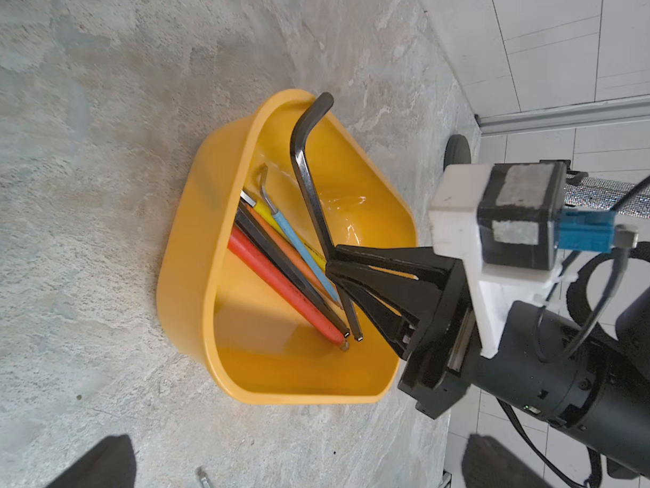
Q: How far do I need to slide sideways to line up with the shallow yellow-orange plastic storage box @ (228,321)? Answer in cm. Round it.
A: 5 left
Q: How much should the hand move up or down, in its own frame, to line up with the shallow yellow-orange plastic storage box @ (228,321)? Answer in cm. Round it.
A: 7 down
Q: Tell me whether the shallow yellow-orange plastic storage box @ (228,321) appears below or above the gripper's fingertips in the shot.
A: above
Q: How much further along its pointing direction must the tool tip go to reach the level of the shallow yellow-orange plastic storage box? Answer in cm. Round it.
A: 14
